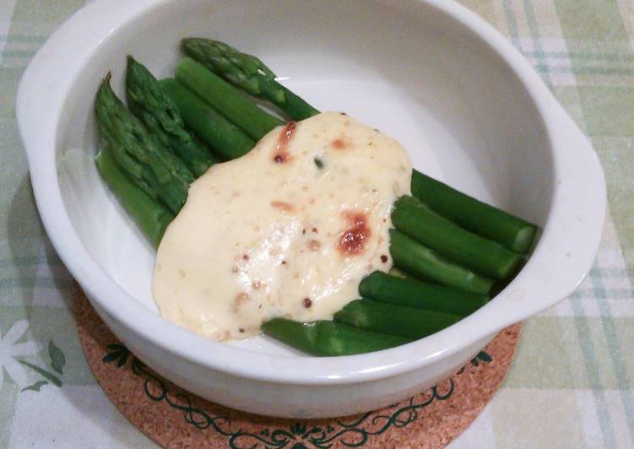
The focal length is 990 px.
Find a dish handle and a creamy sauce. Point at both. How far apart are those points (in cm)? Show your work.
Dish handle: pixel (563, 221), depth ≈ 27.7 cm
Creamy sauce: pixel (282, 229), depth ≈ 30.8 cm
Difference in the image plane ≈ 7.9 cm
Depth difference = 30.8 - 27.7 = 3.1 cm
Straight-line distance = sqrt(difference in the image plane^2 + depth difference^2) = sqrt(7.9^2 + 3.1^2) = 8.5 cm
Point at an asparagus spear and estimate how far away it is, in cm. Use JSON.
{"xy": [420, 182], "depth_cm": 32.5}
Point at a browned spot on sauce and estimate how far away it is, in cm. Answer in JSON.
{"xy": [354, 234], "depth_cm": 30.9}
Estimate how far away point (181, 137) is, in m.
0.34
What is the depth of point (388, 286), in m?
0.30
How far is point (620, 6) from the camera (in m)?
0.42
